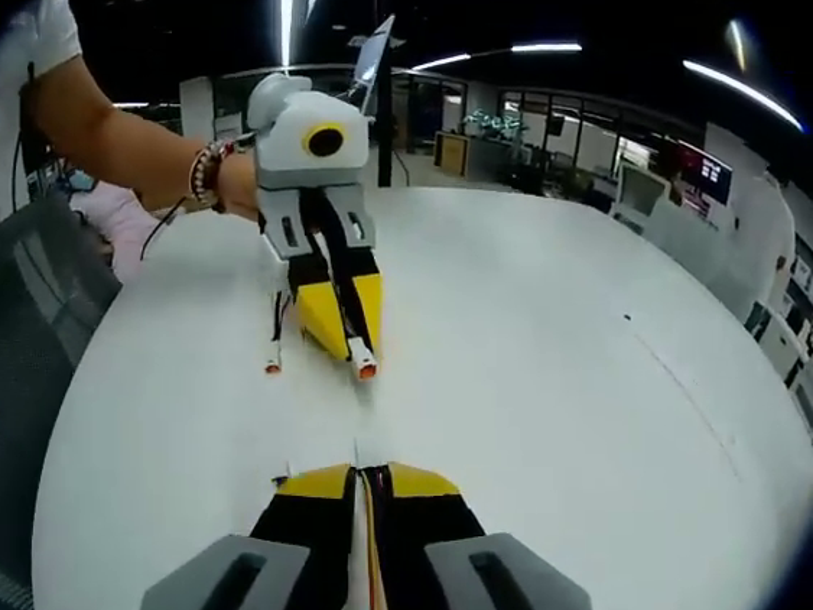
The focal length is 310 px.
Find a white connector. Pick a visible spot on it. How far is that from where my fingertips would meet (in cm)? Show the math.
Where the fingertips would meet: at (387, 456), depth ~ 12.8 cm
White connector: at (361, 357), depth ~ 17.6 cm
Ahead = object depth - fingertip depth = 17.6 - 12.8 = 4.8 cm
Right of the fingertips ~ -1.2 cm
Down from the fingertips ~ -4.1 cm
Distance = sqrt(ahead**2 + right**2 + down**2) = sqrt(4.8**2 + (-1.2)**2 + (-4.1)**2) = 6.4 cm
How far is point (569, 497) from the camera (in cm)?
12.7
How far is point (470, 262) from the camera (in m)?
0.335
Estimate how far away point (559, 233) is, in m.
0.460
